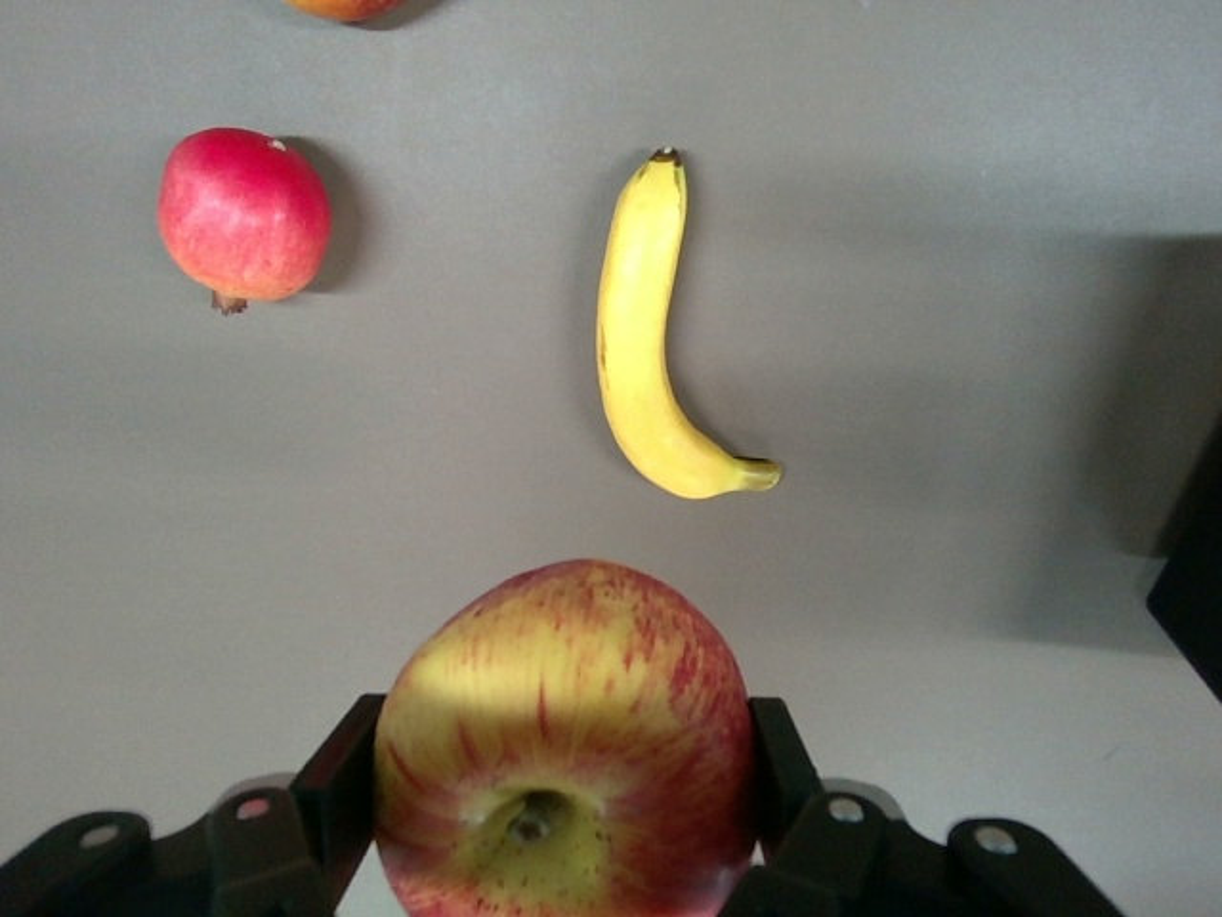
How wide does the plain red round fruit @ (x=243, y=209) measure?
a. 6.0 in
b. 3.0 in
b
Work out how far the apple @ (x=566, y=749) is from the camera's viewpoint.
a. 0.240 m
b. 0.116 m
b
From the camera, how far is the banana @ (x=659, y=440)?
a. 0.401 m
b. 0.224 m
a
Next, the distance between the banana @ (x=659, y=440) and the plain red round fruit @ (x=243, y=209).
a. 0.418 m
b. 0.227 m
b
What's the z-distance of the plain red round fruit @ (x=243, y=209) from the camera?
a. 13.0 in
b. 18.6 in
a
